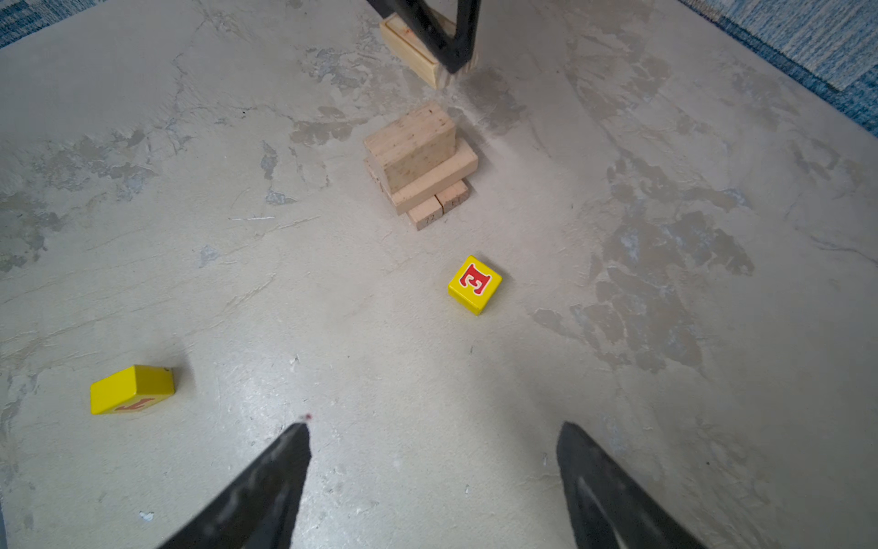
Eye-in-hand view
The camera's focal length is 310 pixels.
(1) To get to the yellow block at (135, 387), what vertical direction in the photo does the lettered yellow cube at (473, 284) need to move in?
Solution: down
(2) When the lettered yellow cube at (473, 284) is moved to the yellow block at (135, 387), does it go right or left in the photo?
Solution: left
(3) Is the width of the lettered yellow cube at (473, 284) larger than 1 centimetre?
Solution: yes
